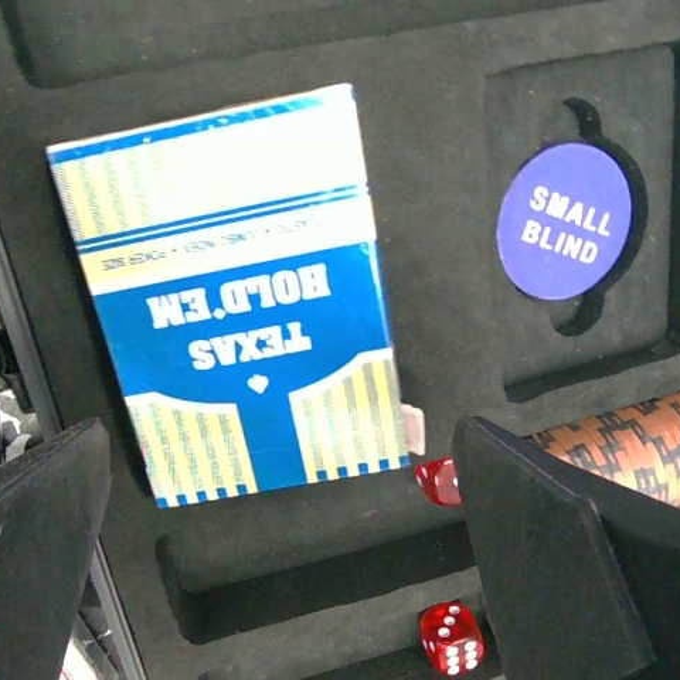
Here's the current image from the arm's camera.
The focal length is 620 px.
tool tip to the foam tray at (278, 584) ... 0.08m
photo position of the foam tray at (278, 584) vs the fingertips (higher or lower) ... lower
